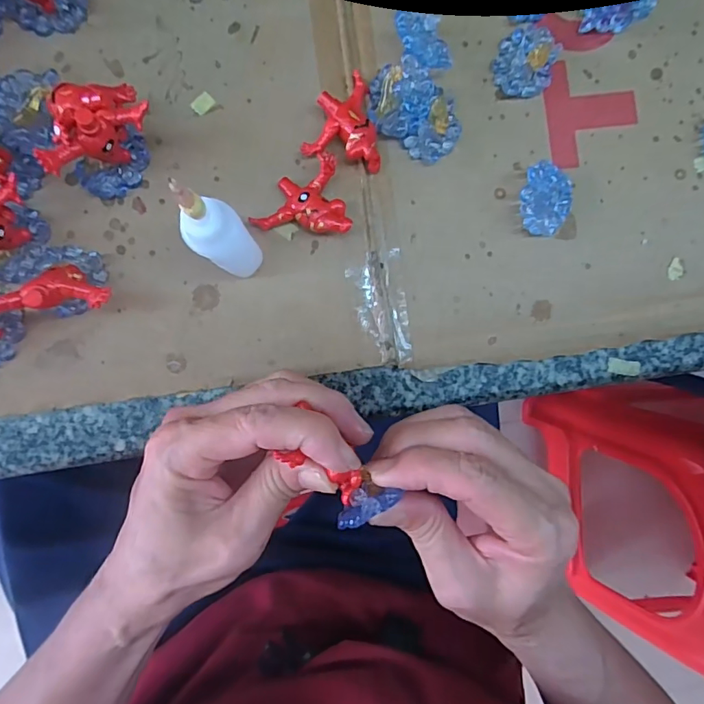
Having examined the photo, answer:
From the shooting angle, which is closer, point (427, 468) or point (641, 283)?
point (427, 468)

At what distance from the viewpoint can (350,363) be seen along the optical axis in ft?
0.834

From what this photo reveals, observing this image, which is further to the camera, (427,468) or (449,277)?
(449,277)

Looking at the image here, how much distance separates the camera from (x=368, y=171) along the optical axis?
25.4 cm

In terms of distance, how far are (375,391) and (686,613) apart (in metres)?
0.628

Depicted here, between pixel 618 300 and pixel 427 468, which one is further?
pixel 618 300

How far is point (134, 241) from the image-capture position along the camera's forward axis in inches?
9.78

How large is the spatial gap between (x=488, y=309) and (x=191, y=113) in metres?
0.182

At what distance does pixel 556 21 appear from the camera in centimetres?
26.4

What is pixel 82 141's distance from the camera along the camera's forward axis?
0.683 feet

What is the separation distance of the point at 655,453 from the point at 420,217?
2.038 feet

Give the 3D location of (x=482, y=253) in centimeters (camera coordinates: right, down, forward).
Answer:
(6.8, -5.2, 25.9)

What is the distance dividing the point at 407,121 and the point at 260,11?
96mm

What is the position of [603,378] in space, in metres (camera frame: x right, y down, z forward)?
(0.138, 0.014, 0.271)

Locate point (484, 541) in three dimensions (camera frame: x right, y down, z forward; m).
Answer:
(0.055, 0.078, 0.204)

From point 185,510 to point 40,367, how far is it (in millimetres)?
121

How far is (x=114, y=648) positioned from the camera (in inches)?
8.20

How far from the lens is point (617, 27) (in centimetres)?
25.4

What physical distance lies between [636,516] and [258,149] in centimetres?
114.1

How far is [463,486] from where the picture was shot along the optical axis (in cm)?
18.1

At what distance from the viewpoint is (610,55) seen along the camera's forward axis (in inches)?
10.44
